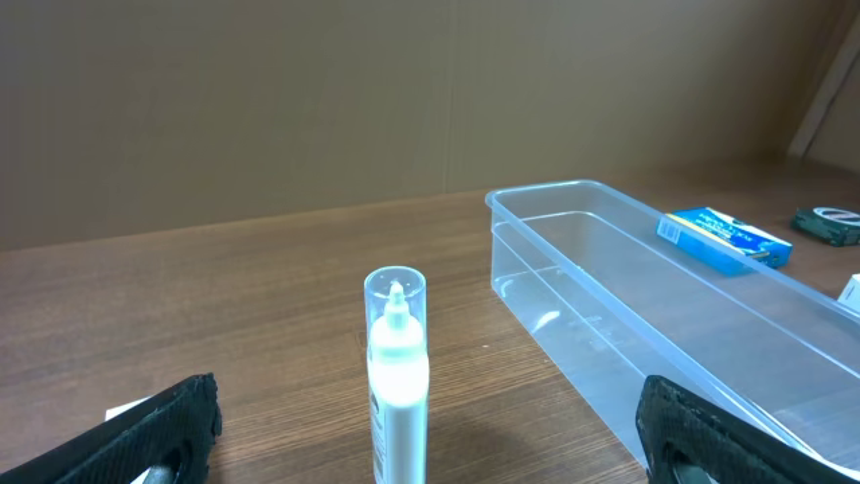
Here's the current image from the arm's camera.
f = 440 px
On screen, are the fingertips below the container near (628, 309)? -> Yes.
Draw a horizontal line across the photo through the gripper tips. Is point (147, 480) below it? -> Yes.
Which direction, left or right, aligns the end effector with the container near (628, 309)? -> It's right for the container near (628, 309).
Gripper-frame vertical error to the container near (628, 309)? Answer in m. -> You'd move 0.072 m down.
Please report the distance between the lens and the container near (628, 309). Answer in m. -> 0.251 m from the camera.
